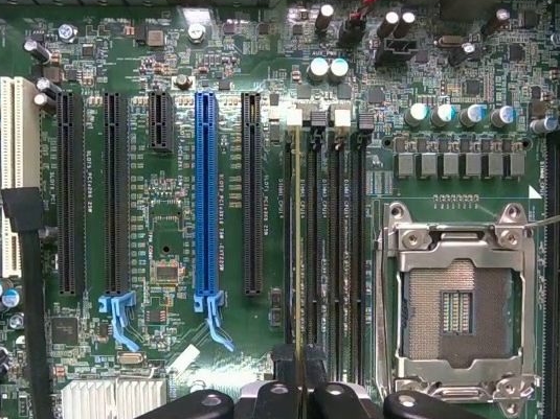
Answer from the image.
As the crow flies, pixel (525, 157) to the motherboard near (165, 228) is 174 millimeters.
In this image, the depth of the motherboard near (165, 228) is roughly 191 millimeters.
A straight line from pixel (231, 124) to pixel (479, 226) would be 125 millimeters long.
